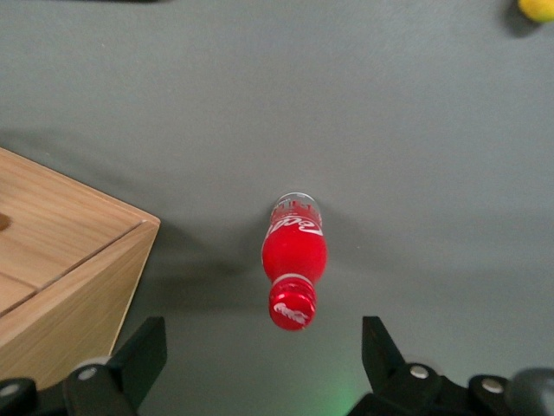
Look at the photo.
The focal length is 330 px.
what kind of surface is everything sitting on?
plain, smooth grey surface
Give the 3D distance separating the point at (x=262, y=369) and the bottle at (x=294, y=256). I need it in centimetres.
roughly 26.1cm
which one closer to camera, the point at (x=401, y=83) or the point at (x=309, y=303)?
the point at (x=309, y=303)
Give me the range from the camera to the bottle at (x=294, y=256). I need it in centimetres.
roughly 23.2cm
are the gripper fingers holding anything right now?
no, they're open and empty
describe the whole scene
A small red bottle with white script lettering is near the middle of a plain grey surface. A light wooden box-like object comes in from the left, and part of something yellow shows in the top right corner. Two black gripper fingers are visible along the bottom edge.
